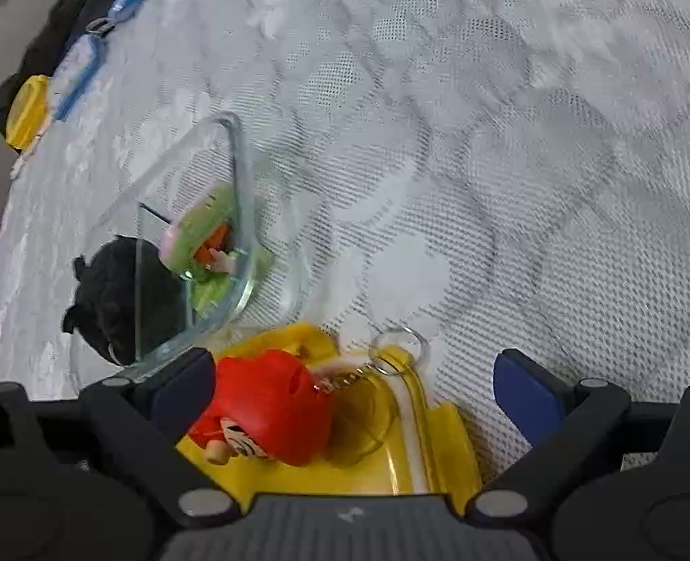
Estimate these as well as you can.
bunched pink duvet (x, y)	no bunched pink duvet visible
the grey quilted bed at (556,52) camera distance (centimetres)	21.1
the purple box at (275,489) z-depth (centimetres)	no purple box visible
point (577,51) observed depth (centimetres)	20.4
